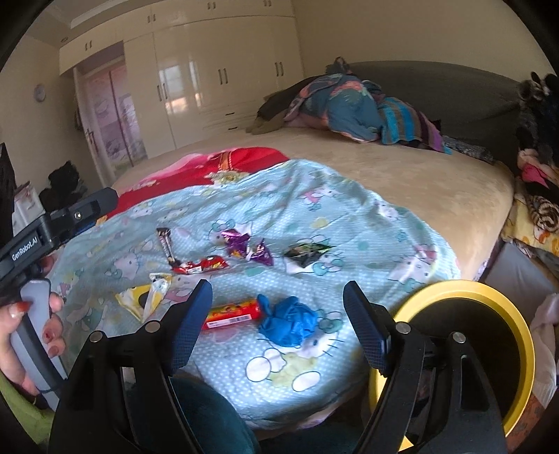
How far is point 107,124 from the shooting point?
232.4 centimetres

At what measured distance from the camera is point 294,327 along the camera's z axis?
227mm

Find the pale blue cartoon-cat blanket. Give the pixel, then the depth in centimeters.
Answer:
(349, 217), 41.3 centimeters

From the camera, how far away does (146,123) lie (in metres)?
2.069

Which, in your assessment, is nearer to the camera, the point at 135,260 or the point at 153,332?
the point at 153,332

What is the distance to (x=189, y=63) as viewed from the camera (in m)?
1.909

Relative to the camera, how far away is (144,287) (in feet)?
0.922

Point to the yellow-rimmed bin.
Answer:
(524, 349)

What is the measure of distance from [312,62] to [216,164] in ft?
8.811

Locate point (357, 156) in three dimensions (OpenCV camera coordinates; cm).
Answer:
(33.5, -30.8, 83.0)

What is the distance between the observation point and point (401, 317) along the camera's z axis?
213mm

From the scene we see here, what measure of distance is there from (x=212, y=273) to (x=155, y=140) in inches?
105.76

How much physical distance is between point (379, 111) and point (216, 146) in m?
1.077

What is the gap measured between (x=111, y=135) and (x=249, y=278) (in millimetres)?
3808

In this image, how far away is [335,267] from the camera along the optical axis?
318 millimetres

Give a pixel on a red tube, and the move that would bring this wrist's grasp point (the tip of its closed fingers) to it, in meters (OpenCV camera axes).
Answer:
(232, 312), offset (-0.057, 0.066, 0.118)

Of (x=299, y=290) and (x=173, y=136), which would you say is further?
(x=173, y=136)

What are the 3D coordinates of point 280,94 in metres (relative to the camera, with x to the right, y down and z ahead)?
(0.015, -1.069, 1.469)

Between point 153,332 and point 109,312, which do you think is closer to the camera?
point 153,332

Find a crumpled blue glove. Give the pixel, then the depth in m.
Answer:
(288, 321), 0.231 m

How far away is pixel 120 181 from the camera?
3.700 feet
